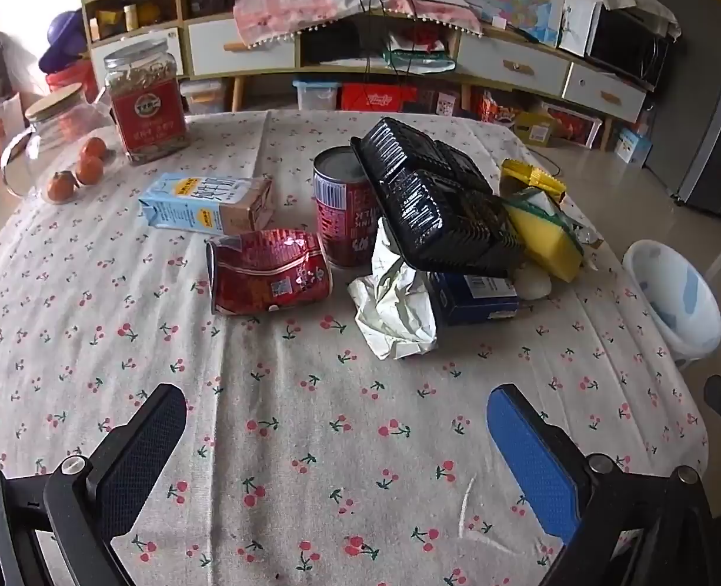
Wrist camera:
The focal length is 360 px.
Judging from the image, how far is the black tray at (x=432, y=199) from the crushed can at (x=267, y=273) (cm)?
I get 11.5 cm.
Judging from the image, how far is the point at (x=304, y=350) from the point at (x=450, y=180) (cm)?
I get 14.8 cm.
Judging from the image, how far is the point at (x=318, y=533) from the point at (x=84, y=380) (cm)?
I get 18.7 cm.
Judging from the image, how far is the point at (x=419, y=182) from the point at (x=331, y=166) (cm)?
I get 7.0 cm.
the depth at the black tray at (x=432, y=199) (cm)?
The black tray at (x=432, y=199) sits about 19.5 cm away.
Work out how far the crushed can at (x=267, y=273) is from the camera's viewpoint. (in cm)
I'd say 23.2 cm.
